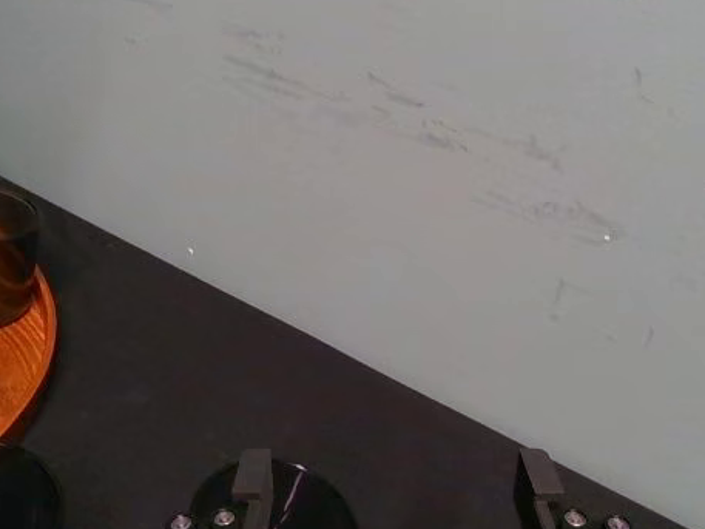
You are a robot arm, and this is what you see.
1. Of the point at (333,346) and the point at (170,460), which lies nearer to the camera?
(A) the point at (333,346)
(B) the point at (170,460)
B
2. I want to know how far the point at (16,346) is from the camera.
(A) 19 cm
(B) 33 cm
B
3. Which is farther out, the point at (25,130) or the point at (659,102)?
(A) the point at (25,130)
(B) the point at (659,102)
A
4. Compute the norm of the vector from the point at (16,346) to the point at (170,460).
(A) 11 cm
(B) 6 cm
A
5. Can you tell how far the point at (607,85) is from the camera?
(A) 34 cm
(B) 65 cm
A
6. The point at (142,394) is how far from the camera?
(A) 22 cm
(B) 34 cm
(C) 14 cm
B
